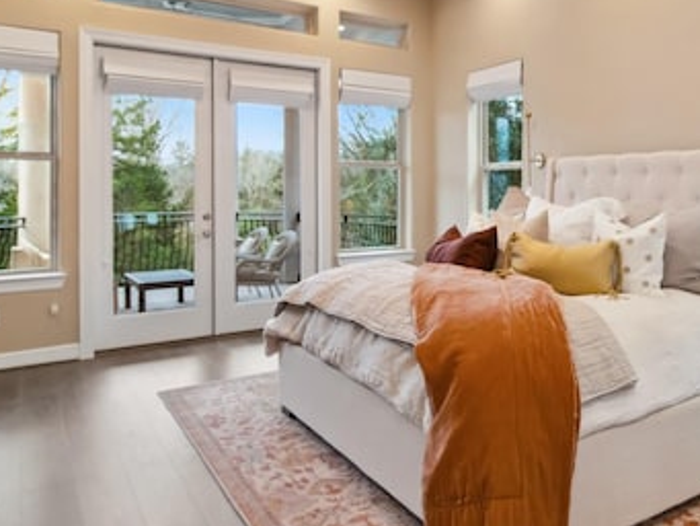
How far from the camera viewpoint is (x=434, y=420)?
1.85 metres

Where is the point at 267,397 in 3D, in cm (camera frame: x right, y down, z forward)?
(-44, 77, 378)

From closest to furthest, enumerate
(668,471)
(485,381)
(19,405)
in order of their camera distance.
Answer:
(485,381), (668,471), (19,405)

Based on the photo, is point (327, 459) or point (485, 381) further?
point (327, 459)

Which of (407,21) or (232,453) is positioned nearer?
(232,453)

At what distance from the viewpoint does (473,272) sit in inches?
110

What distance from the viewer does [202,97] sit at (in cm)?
518

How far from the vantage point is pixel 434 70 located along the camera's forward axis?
5.87 m

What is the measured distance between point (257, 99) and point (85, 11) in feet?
4.48

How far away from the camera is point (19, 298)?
15.7 feet

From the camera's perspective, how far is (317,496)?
8.41 feet

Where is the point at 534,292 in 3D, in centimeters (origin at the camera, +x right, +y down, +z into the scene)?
(68, 11, 214)

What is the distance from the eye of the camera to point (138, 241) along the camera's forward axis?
5211mm

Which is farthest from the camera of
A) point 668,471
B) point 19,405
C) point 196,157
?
point 196,157

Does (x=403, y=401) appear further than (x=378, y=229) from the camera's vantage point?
No

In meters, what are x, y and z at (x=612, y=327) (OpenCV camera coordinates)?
(0.95, 0.24, 2.07)

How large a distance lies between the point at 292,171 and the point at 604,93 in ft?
9.44

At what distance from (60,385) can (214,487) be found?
2.00 m

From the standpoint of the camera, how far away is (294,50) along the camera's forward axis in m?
5.34

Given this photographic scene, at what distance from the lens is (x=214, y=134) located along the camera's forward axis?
5285 millimetres

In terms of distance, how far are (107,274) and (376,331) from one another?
3382 mm

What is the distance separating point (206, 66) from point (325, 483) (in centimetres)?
372

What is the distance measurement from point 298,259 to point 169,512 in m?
3.33
